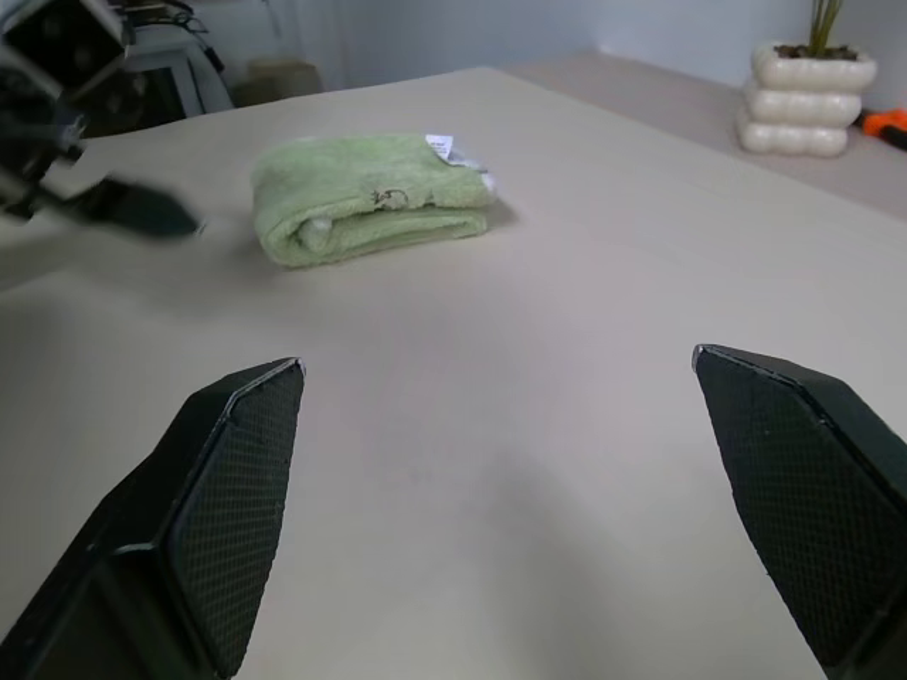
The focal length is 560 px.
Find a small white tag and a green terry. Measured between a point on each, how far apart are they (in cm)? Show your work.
Small white tag: pixel (440, 142), depth: about 40.5 cm
Green terry: pixel (350, 197), depth: about 34.8 cm
Difference across the image: about 7.7 cm
Depth difference = 40.5 - 34.8 = 5.7 cm
Total distance = sqrt(difference across the image^2 + depth difference^2) = sqrt(7.7^2 + 5.7^2) = 9.6 cm
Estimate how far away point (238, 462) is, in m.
0.071
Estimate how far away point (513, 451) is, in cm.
23.5
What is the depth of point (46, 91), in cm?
25.0
